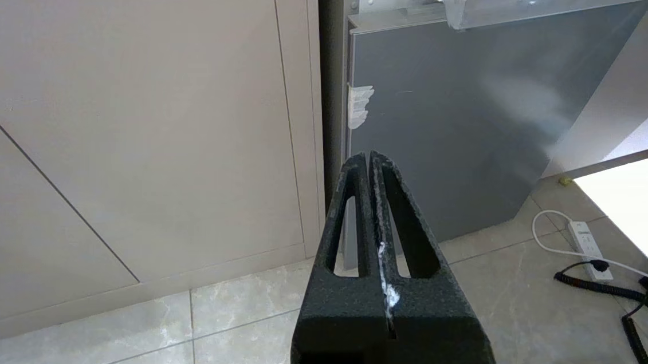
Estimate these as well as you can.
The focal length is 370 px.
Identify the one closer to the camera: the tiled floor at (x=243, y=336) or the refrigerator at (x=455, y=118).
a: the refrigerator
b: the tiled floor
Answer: a
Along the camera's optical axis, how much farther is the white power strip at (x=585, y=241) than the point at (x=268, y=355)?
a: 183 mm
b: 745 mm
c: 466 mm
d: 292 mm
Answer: a
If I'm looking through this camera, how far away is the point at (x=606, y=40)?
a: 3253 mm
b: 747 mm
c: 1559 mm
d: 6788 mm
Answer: b
